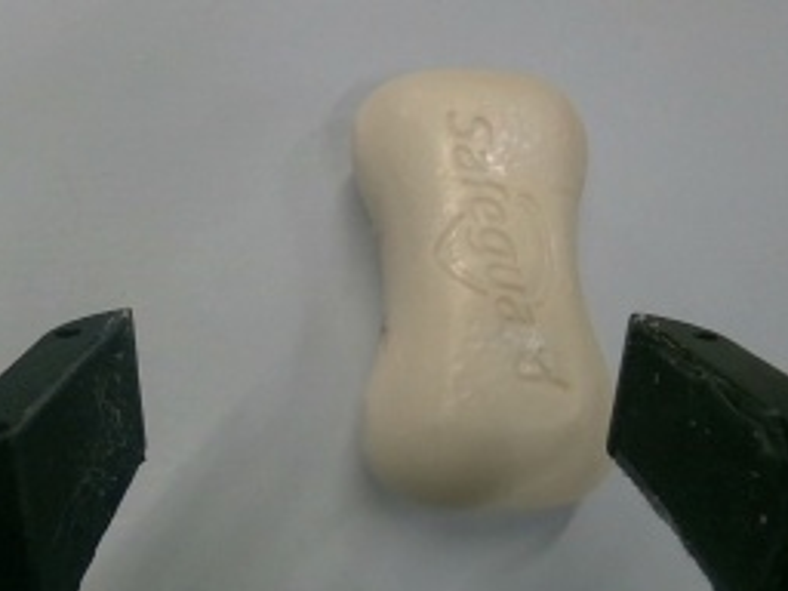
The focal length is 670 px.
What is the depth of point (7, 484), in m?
0.070
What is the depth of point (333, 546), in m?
0.142
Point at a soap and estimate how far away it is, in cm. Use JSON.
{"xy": [478, 290], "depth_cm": 12.6}
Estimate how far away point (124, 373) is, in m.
0.098
